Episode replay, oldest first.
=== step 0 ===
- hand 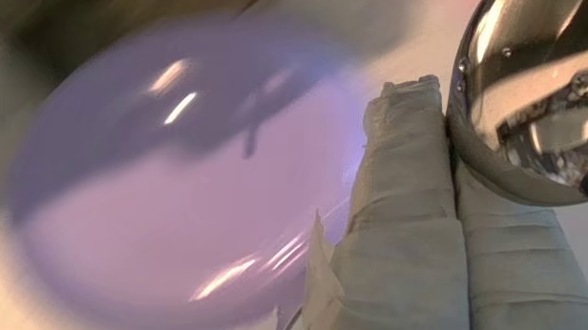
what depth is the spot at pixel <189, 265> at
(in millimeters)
Around 363 mm
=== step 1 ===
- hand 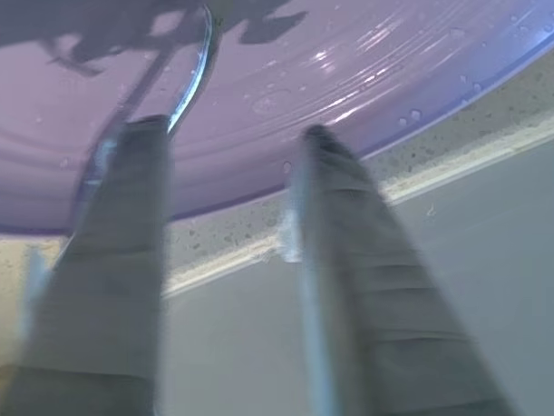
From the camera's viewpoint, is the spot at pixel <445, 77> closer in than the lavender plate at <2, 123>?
No
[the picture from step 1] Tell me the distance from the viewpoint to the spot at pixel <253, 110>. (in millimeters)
Around 194 mm
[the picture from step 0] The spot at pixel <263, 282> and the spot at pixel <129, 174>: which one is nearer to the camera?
The spot at pixel <129, 174>
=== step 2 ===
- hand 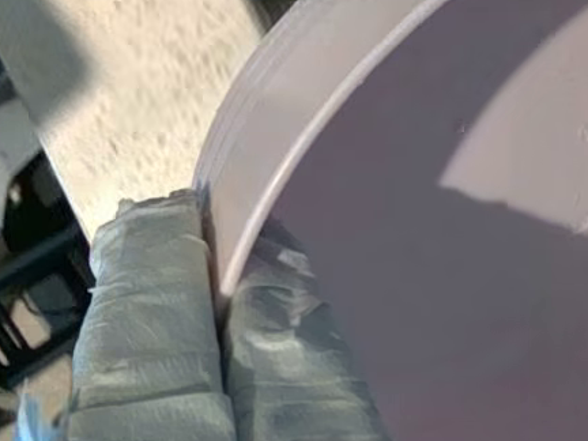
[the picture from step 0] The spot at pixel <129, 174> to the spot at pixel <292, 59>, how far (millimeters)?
Around 104 mm
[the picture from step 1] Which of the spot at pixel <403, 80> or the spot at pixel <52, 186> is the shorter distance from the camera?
The spot at pixel <52, 186>
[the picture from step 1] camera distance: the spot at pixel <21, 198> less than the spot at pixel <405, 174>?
Yes
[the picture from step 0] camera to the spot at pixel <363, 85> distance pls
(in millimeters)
Around 363 mm
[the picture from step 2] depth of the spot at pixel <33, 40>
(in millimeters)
Around 342 mm
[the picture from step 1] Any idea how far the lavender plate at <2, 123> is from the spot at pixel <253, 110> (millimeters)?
Around 83 mm
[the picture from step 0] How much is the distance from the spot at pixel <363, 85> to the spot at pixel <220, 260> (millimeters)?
Around 133 mm
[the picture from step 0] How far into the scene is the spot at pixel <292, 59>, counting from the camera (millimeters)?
Around 335 mm
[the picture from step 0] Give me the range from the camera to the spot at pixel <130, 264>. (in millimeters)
Around 346 mm
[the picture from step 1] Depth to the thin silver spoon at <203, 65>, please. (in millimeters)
Around 157 mm
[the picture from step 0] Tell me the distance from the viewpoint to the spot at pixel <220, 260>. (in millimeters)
Around 370 mm
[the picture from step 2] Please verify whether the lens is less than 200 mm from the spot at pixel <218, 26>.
No
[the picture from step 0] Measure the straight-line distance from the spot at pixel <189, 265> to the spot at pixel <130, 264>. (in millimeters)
Around 33 mm
